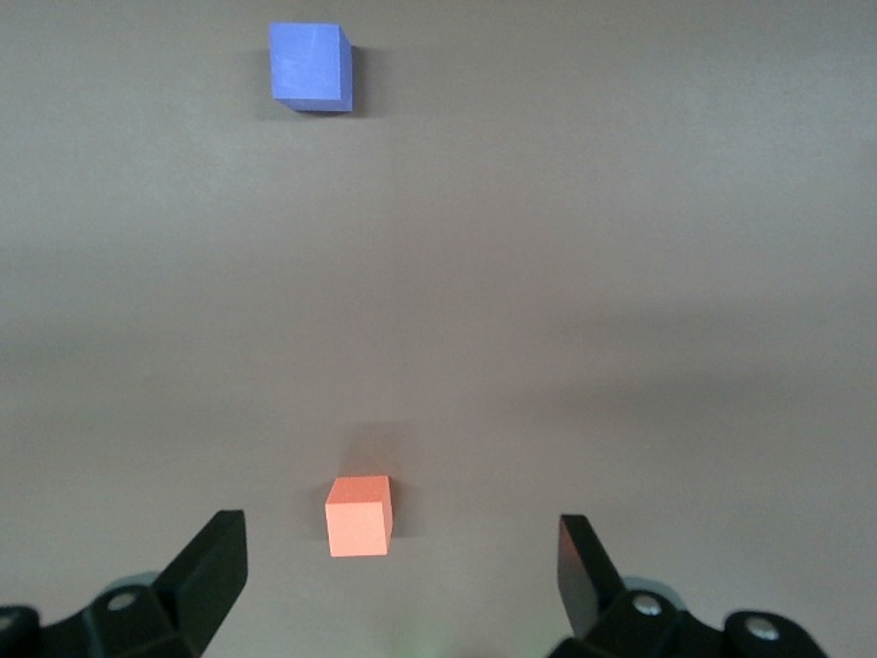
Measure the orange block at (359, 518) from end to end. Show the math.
Real size ~ 8.2 cm
Opposite edges: (357, 478), (361, 556)
Apparent size = sqrt((361 - 357)**2 + (556 - 478)**2) = 78 px
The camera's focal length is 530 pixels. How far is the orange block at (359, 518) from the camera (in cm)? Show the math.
Depth = focal length * real size / apparent size = 530 * 8.2 / 78 = 55.7 cm
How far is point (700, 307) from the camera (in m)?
0.557
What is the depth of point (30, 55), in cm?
50.6
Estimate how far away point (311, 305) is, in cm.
56.0
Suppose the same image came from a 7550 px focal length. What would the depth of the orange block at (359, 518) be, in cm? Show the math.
Depth = focal length * real size / apparent size = 7550 * 8.2 / 78 = 793.7 cm
